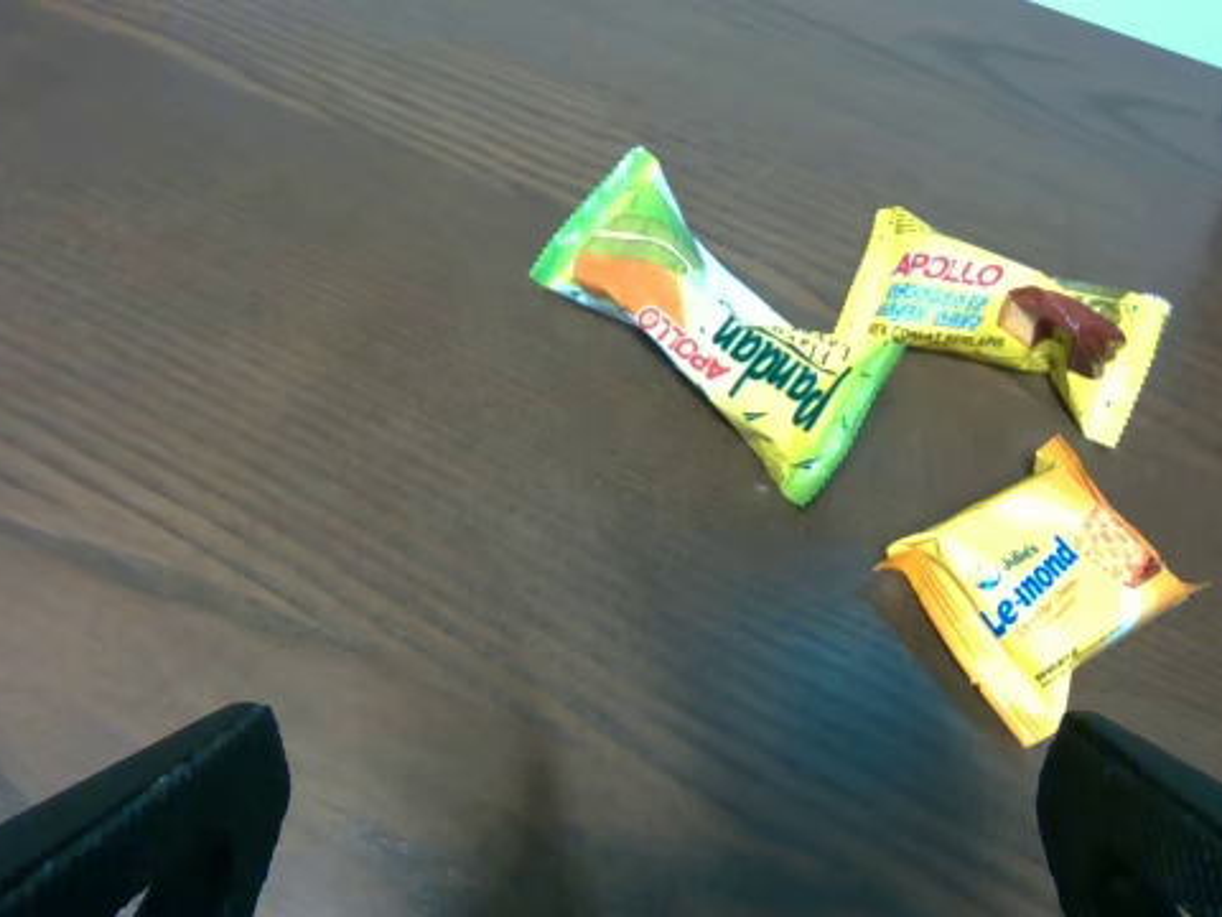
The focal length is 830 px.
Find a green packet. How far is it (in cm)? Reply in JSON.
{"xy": [790, 380], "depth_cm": 24.0}
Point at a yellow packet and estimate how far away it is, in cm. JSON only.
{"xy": [1039, 576], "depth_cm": 21.9}
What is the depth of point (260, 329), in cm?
25.9
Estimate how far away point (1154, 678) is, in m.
0.236
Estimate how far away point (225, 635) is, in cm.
20.1
